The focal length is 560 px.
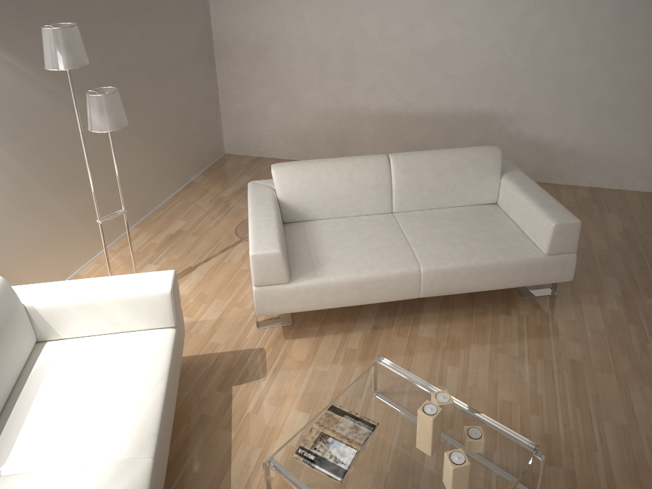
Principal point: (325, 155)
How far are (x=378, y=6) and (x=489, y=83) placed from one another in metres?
1.12

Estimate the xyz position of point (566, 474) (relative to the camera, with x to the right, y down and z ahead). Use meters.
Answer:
(0.96, 1.28, 2.23)

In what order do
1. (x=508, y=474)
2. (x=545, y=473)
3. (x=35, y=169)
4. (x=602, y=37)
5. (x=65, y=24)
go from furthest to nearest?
(x=602, y=37)
(x=35, y=169)
(x=65, y=24)
(x=545, y=473)
(x=508, y=474)

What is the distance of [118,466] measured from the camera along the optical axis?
6.16ft

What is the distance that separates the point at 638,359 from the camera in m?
2.81

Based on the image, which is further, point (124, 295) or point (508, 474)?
point (124, 295)

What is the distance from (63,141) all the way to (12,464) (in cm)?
202

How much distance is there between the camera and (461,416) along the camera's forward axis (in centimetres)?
221

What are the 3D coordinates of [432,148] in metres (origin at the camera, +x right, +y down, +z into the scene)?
(0.94, -0.06, 4.93)

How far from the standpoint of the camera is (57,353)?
239cm

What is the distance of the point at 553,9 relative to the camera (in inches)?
167

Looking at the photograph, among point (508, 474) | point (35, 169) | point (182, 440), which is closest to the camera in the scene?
point (508, 474)

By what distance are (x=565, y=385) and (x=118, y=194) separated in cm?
309

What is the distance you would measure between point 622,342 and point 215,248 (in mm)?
2555

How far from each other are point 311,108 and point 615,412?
133 inches

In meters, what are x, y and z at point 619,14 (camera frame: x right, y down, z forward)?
(2.17, -1.04, 4.13)

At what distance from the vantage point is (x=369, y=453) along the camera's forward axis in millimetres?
2063

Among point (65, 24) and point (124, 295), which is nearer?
point (124, 295)

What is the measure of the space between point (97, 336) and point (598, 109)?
389 centimetres

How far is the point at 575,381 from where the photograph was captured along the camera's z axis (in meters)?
2.69

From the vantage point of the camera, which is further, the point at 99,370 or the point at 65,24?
the point at 65,24

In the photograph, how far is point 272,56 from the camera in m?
5.06

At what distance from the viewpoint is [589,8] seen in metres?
4.17
